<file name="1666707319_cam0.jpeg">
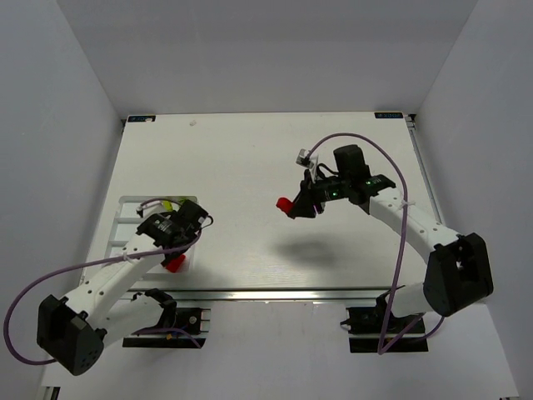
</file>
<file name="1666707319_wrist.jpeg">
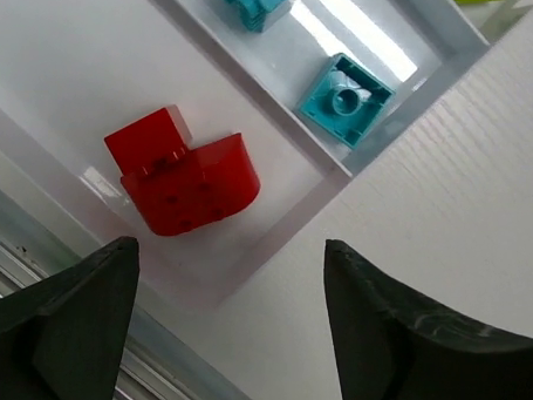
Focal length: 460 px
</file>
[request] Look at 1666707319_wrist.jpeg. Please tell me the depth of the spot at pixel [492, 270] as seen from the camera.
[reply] Roughly 260 mm.
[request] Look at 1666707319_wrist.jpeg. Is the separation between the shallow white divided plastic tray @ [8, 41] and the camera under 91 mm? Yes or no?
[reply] No
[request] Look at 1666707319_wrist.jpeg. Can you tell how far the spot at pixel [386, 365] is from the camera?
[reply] I'd say 83 mm.
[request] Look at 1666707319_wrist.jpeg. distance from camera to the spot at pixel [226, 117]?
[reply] About 231 mm from the camera.
